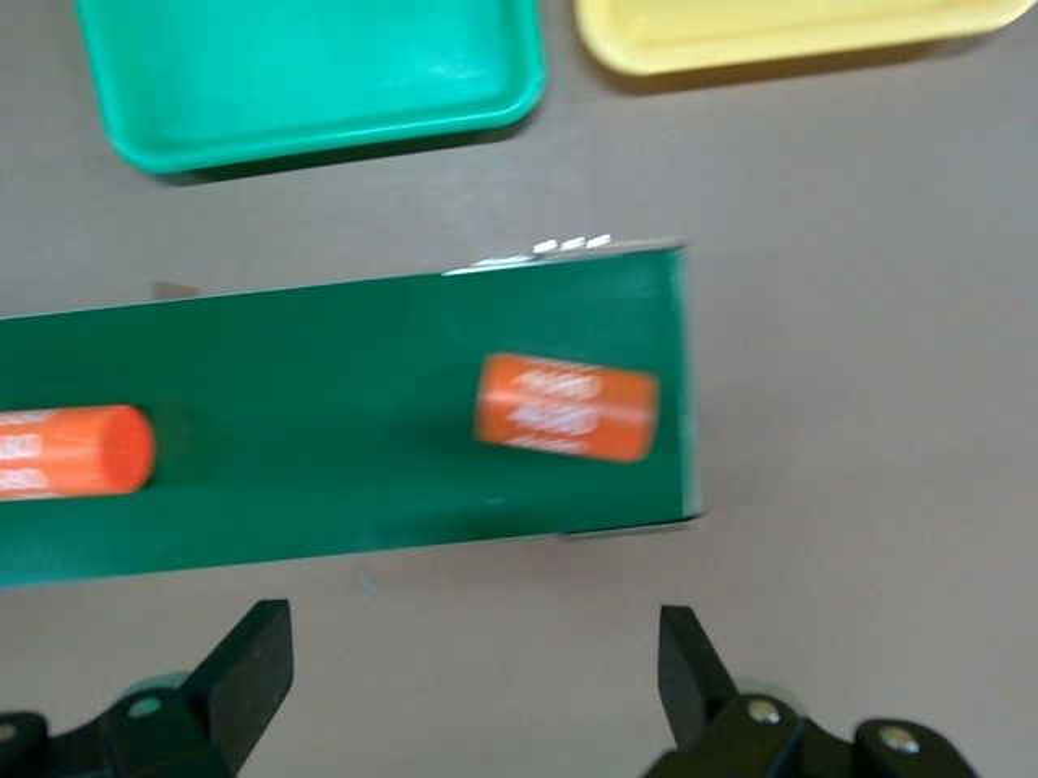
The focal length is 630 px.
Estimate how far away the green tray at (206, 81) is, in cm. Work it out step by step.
Actual span ≈ 25.4 cm
Edges: (96, 86), (542, 86)
Span in pixels = 542 - 96 = 446 px
Depth = focal length * actual span / span in pixels = 630 * 25.4 / 446 = 35.9 cm
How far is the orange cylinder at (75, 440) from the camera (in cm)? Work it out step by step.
Actual span ≈ 4.4 cm
Edges: (74, 409), (79, 497)
Span in pixels = sqrt((79 - 74)^2 + (497 - 409)^2) = 88 px
Depth = focal length * actual span / span in pixels = 630 * 4.4 / 88 = 31.5 cm
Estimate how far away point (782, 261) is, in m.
0.395
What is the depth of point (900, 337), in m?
0.404
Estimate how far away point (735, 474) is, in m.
0.417
